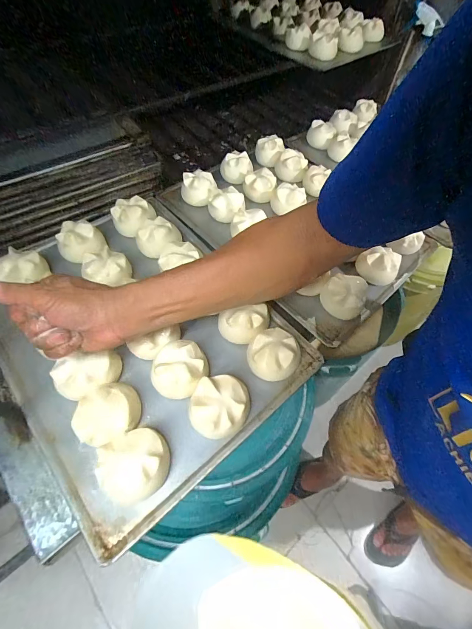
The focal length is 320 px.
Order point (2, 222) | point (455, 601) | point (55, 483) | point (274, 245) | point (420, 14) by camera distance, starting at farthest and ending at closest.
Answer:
point (455, 601)
point (420, 14)
point (2, 222)
point (55, 483)
point (274, 245)

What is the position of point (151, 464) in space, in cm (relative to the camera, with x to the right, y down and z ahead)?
(-8.4, 15.2, 34.9)

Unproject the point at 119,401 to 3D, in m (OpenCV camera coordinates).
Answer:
(-0.131, 0.097, 0.385)

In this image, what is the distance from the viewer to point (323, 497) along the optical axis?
1.06 m

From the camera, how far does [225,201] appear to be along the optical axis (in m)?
0.56

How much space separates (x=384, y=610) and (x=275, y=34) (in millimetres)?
1531

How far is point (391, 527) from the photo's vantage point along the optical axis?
1007 millimetres

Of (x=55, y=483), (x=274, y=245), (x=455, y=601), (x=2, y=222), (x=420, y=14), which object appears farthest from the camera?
(x=455, y=601)

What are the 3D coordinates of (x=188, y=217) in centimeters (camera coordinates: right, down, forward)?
(-8.9, -19.0, 61.7)

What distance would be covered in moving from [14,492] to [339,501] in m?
0.98

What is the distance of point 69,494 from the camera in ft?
1.24

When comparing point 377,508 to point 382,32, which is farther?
point 377,508

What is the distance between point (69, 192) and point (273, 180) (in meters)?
0.36

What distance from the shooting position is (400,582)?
947mm

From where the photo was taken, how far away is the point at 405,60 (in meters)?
0.77

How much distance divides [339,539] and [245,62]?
1305mm

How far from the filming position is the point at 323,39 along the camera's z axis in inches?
24.69

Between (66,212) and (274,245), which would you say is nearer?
(274,245)

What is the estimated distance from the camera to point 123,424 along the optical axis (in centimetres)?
38.1

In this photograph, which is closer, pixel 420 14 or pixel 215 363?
pixel 215 363

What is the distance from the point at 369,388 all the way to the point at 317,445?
688 mm

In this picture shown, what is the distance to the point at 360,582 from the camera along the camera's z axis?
0.96 m

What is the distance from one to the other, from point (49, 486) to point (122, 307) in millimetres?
222
